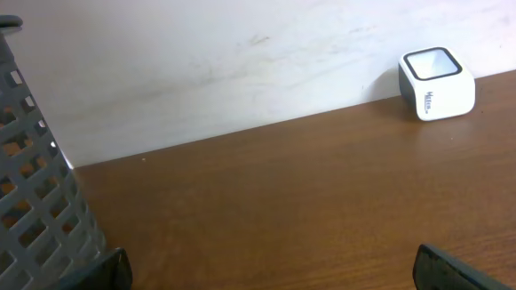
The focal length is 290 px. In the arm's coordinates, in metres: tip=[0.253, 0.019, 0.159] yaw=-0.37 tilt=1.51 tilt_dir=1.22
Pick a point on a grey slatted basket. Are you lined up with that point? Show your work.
Grey slatted basket: pixel (34, 208)
Where the gripper would land, going straight down: below the image
Error right in the image ≈ -0.226 m
Error up in the image ≈ 0.129 m
Image right, in the arm's axes = (cos(yaw), sin(yaw)) = (cos(-0.37), sin(-0.37)) = (0.932, -0.362)
Image up, in the arm's axes = (-sin(yaw), cos(yaw)) = (0.362, 0.932)
Move = error right * image right + error up * image up = -0.226 * (0.932, -0.362) + 0.129 * (0.362, 0.932) = (-0.164, 0.202) m
New position = tip + move = (0.253, 0.019) + (-0.164, 0.202) = (0.089, 0.221) m
Length of the move = sqrt((-0.164)^2 + 0.202^2) = 0.260 m
Lined up (within 0.02 m)? 0.260 >= 0.02, so no
